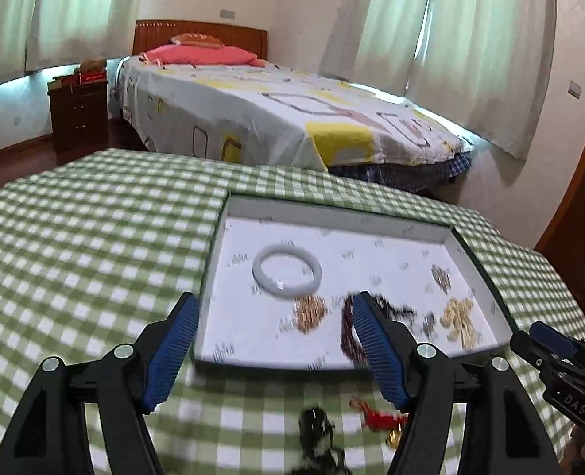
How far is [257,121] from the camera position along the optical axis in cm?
56.5

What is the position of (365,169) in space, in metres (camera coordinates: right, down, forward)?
(0.181, -0.167, 0.646)

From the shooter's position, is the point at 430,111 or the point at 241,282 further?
the point at 430,111

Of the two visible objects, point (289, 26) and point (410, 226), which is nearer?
point (410, 226)

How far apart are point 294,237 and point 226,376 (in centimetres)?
18.6

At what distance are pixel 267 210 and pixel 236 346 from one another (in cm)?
17.6

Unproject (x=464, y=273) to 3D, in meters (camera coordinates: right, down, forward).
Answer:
(0.242, 0.052, 0.326)

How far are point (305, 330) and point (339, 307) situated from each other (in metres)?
0.047

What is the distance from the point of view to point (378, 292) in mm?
278

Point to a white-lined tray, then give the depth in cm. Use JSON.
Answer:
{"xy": [232, 207], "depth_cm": 32.2}

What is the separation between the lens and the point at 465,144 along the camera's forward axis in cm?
132.4

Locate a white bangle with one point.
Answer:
[286,271]

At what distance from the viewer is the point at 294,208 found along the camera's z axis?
0.331 m

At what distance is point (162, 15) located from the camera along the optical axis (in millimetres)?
1533

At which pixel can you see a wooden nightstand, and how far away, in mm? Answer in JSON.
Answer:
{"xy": [79, 114], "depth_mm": 1313}

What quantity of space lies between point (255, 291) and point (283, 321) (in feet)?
0.133

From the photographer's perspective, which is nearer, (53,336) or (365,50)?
(53,336)

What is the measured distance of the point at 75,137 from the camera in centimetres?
138.5

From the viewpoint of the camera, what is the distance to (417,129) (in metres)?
1.054

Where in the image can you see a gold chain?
[311, 308]

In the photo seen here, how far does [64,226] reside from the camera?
246mm
